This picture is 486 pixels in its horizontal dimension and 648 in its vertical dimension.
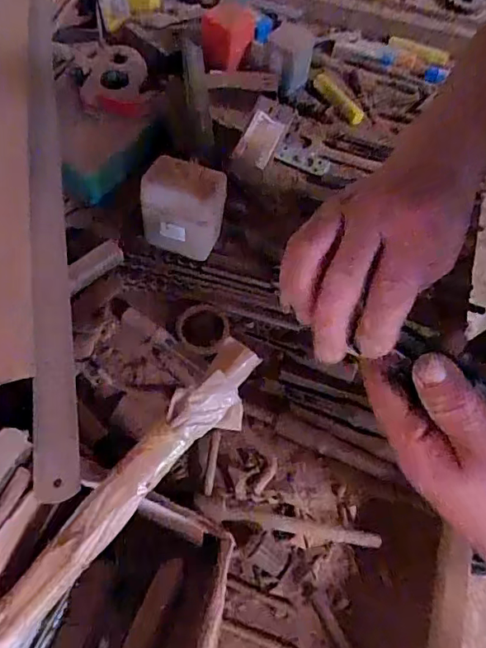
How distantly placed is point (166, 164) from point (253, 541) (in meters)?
0.361

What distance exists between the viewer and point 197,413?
0.335m

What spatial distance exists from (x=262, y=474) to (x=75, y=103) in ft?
1.454

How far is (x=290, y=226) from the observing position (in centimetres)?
60.7

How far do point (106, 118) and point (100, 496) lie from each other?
0.424 meters

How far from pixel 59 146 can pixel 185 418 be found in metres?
0.381

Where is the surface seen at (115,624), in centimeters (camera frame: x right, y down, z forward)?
(-9.4, 21.7, 38.2)

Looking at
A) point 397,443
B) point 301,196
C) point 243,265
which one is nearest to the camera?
point 397,443

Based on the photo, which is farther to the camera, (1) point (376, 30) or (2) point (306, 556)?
(1) point (376, 30)

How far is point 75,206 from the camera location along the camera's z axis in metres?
0.570

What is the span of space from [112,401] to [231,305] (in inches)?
6.16

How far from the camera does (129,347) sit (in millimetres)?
503

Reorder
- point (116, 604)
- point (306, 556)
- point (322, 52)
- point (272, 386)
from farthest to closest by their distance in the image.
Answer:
point (322, 52), point (272, 386), point (306, 556), point (116, 604)

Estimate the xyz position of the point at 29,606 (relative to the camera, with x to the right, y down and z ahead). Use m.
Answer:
(-0.138, 0.180, 0.334)

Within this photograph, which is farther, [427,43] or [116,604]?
[427,43]

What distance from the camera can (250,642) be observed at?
414 mm

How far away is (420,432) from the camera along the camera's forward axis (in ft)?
0.906

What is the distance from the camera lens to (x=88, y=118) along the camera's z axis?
0.555 metres

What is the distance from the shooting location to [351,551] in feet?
1.452

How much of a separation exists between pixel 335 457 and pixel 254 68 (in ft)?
1.679

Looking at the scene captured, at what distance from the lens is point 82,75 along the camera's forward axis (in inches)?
22.42

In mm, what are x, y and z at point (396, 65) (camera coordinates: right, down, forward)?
(237, -399, 750)
